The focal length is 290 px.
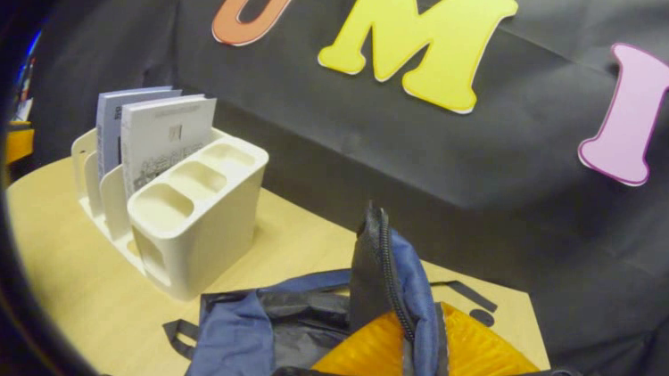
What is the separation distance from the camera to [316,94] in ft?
2.02

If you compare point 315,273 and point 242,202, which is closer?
point 242,202

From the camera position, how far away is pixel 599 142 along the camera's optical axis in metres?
0.34

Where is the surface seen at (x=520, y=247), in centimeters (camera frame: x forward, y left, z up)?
(48.8, -36.5, -13.6)

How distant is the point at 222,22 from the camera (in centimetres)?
69.0

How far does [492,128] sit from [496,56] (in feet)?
0.52

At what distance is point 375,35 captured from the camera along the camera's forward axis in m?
0.53

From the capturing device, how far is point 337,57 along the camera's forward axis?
57.8cm

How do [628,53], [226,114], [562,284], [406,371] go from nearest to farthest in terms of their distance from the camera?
[406,371]
[628,53]
[562,284]
[226,114]

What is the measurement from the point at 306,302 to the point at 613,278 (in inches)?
24.13

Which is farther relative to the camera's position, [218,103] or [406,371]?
[218,103]

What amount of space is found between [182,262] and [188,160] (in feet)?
0.59

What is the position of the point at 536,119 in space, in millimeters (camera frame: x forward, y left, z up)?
(405, -338, 142)

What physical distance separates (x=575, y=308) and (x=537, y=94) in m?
0.55

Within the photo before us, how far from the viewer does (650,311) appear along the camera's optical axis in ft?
0.98

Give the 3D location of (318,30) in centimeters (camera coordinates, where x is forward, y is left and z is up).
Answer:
(58.7, 6.3, 40.4)

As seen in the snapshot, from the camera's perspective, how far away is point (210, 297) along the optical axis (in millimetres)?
358

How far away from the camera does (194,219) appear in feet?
1.03

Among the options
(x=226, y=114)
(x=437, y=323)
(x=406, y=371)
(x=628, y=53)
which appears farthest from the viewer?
(x=226, y=114)

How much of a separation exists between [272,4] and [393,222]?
705mm

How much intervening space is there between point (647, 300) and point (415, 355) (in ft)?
2.34

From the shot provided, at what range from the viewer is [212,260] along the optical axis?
0.39 meters
